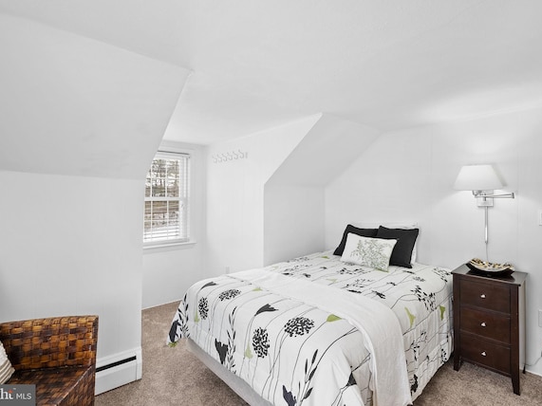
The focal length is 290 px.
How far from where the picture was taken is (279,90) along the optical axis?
220 centimetres

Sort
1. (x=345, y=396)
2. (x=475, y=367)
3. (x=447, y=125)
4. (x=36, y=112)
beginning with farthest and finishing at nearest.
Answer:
(x=447, y=125)
(x=475, y=367)
(x=36, y=112)
(x=345, y=396)

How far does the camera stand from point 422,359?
202cm

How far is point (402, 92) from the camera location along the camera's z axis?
223 centimetres

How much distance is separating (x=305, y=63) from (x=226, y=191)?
2.45 m

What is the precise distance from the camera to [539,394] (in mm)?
2084

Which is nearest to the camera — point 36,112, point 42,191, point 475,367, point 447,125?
point 36,112

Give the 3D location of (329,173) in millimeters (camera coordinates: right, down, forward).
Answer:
(768, -389, 3775)

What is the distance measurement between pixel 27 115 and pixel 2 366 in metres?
1.31

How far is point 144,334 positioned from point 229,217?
164 centimetres

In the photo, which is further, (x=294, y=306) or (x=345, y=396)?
(x=294, y=306)

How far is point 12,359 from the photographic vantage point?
1499 mm

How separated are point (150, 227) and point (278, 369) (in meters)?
2.91

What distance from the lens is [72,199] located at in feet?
6.93

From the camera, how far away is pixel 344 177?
3.83 meters

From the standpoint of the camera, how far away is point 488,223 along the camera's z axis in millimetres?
2674

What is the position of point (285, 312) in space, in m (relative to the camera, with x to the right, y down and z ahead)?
(0.09, 0.68, 1.80)

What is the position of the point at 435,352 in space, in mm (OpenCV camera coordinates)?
(1244, 1131, 2190)

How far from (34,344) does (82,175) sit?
1127 mm

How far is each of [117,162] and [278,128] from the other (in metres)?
1.71

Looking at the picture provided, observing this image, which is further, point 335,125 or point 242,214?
point 242,214

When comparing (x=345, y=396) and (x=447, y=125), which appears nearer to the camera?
(x=345, y=396)

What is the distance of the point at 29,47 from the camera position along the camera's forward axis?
143 centimetres
